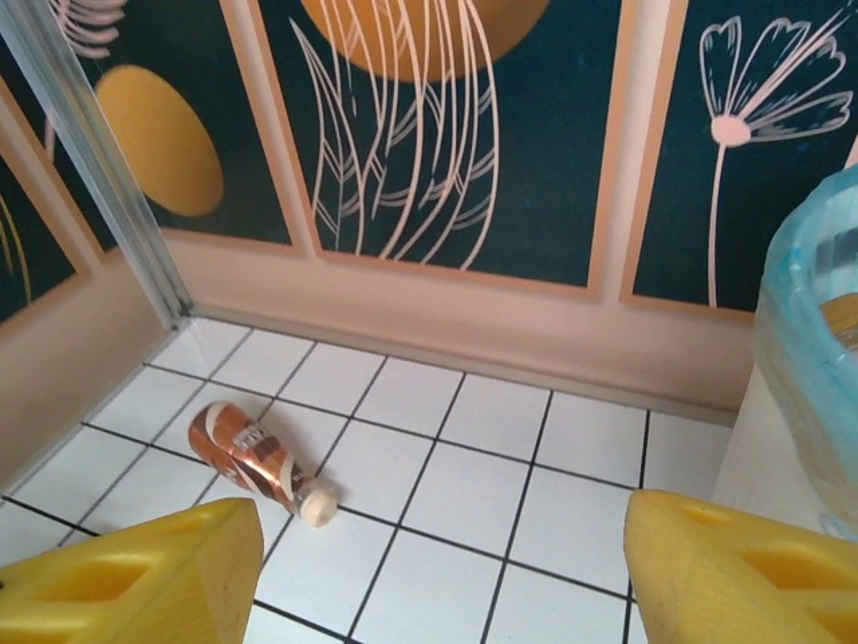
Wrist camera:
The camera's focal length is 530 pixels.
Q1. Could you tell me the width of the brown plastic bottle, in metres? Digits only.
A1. 0.051

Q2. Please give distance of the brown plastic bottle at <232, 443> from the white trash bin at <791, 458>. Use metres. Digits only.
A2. 0.437

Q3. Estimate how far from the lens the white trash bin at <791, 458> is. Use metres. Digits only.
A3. 0.243

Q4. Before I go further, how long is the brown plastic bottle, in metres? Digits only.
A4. 0.167

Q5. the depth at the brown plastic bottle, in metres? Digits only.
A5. 0.496

